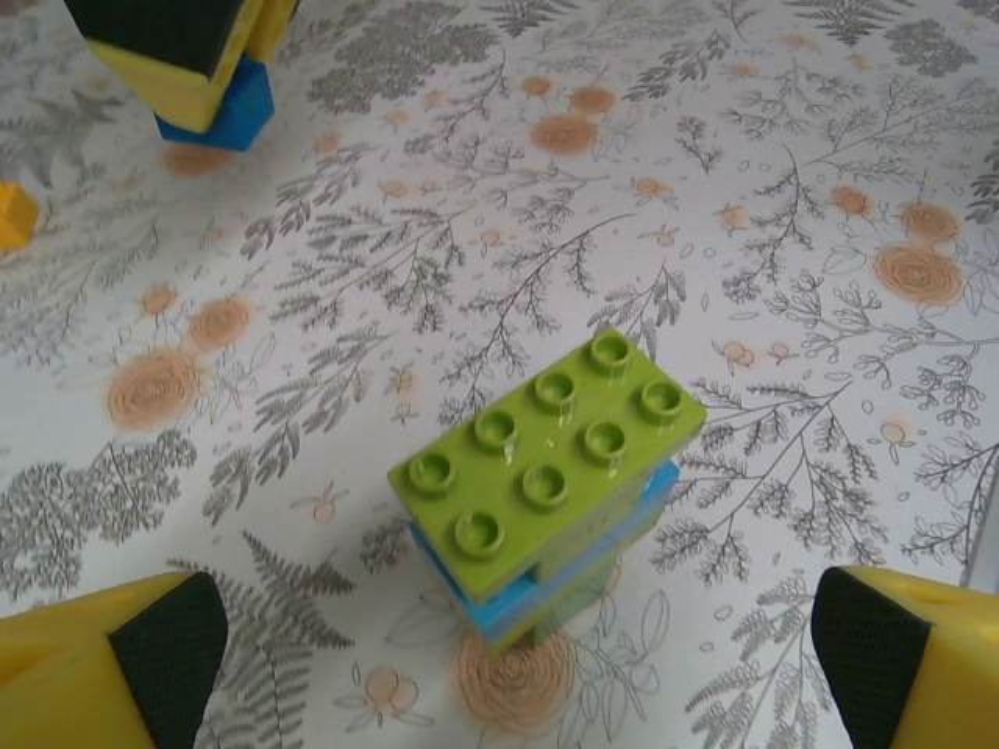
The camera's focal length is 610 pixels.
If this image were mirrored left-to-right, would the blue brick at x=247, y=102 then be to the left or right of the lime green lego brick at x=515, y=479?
Right
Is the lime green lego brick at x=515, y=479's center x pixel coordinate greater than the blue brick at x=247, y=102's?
Yes
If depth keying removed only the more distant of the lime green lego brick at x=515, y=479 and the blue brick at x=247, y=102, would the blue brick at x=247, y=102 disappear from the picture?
Yes
